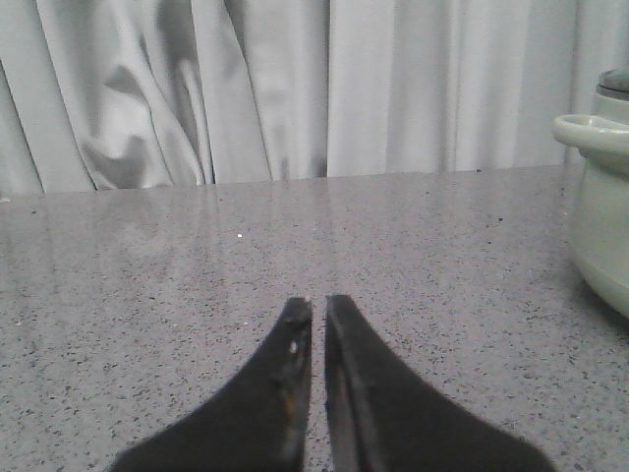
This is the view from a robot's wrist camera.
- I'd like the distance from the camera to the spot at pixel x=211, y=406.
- Approximately 6.7cm.
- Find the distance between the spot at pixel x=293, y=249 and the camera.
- Approximately 43.6cm.
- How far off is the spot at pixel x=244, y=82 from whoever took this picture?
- Approximately 62.7cm.
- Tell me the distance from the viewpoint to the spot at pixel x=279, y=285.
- Approximately 36.9cm.
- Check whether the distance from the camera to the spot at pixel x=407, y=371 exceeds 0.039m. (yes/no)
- Yes.
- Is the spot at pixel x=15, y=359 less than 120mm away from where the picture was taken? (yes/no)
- No.
